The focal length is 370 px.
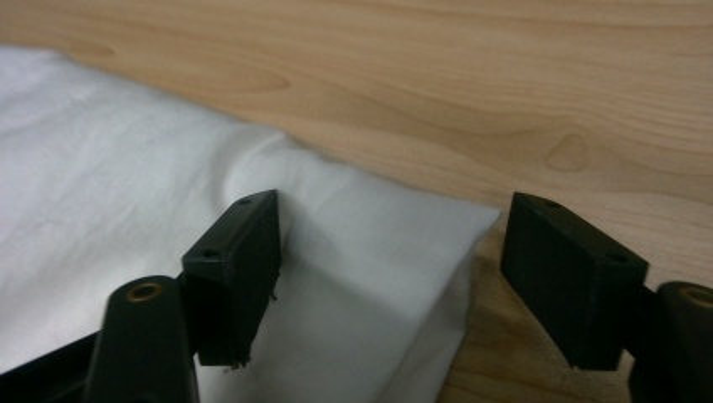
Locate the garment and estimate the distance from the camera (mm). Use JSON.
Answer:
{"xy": [126, 193], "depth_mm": 153}

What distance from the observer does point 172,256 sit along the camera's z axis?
0.13 m

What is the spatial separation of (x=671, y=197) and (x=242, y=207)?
12.1 centimetres

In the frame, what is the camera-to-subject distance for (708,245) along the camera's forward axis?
0.321 feet

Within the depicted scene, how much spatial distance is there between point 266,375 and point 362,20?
0.451 ft

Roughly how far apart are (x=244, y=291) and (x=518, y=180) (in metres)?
0.09

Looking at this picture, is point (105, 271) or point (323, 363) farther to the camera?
point (105, 271)

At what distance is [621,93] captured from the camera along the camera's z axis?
4.72 inches

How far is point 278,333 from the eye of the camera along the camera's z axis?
9.7 cm

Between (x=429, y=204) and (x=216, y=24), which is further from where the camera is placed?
(x=216, y=24)

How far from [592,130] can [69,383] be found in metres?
0.15

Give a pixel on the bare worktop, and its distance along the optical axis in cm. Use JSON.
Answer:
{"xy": [505, 83], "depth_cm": 12.9}

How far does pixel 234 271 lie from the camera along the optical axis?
0.07m

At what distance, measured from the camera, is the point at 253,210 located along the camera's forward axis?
0.09m

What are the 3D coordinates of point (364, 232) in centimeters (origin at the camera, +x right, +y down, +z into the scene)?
(0.3, 1.0, 11.8)

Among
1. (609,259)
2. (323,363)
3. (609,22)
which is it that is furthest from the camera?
(609,22)

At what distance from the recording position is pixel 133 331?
0.201 feet

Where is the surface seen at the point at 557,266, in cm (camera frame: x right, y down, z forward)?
(4.1, 1.3, 7.3)

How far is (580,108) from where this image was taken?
12.0cm
